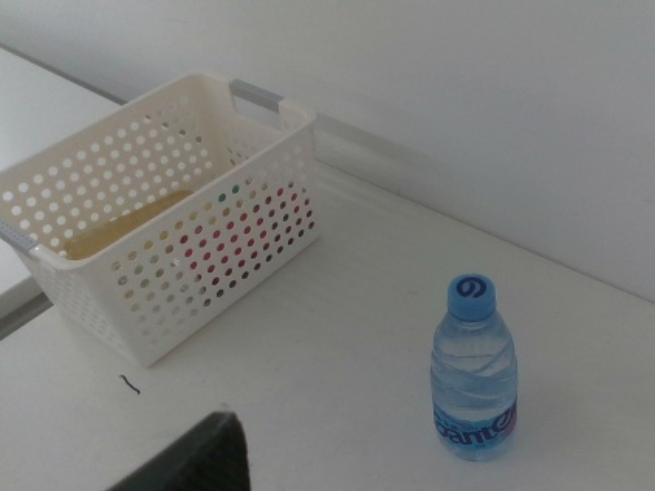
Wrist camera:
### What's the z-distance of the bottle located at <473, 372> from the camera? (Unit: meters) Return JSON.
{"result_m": 0.467}

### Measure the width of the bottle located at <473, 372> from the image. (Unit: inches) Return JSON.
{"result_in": 2.3}

